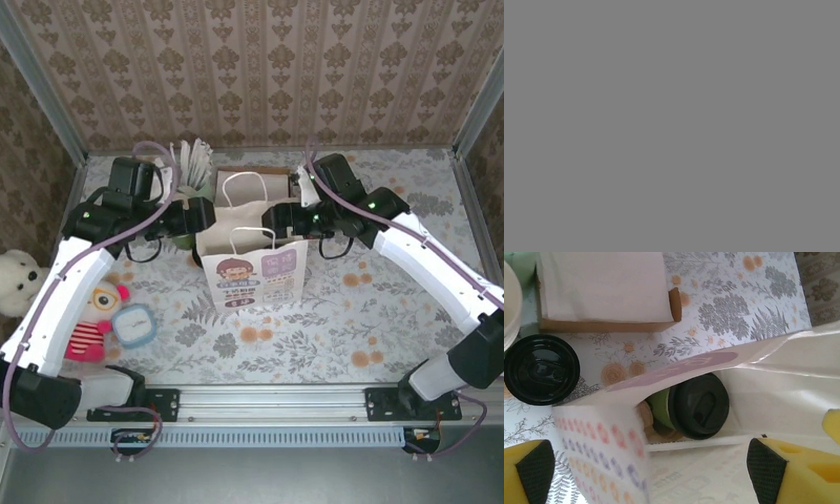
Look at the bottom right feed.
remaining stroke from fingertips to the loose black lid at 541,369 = 8.2 inches
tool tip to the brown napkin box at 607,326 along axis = 10.6 inches
